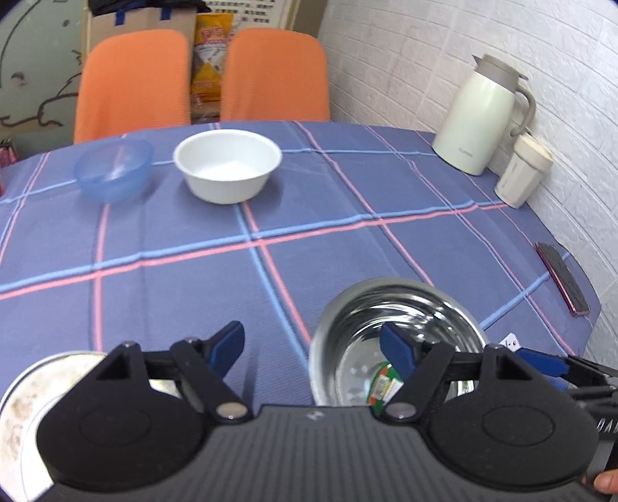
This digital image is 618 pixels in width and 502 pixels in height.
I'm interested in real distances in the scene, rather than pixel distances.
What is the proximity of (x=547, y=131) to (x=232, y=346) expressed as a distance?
2.181 feet

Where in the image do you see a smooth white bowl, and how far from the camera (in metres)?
[228, 165], 0.320 metres

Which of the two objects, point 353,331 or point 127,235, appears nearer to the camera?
point 353,331

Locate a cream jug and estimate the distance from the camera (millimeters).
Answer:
(483, 116), 441 millimeters

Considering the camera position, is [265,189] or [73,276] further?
[265,189]

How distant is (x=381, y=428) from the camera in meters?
0.054

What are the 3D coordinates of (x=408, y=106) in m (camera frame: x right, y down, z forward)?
(0.267, -0.448, 0.746)

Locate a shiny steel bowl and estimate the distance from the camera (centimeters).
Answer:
(359, 328), 20.7 centimeters

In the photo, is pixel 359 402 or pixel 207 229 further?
pixel 207 229

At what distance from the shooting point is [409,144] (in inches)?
21.21

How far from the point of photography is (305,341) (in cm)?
20.8

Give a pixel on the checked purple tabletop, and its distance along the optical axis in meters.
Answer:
[185,277], 0.218 meters

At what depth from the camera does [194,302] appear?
0.205 m

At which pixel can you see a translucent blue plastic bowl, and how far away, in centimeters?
[113,170], 28.6 centimeters

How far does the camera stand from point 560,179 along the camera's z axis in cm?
41.7

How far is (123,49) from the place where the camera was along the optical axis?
19.29 inches

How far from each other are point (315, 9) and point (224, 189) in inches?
50.20

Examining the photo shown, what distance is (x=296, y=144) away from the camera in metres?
0.413

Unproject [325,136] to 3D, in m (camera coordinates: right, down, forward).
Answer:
(0.011, -0.204, 0.461)

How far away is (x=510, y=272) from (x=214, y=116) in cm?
105.5

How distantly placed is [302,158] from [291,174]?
5.0cm

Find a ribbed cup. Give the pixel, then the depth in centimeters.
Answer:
[523,171], 42.6 centimeters

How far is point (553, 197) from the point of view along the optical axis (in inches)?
17.51
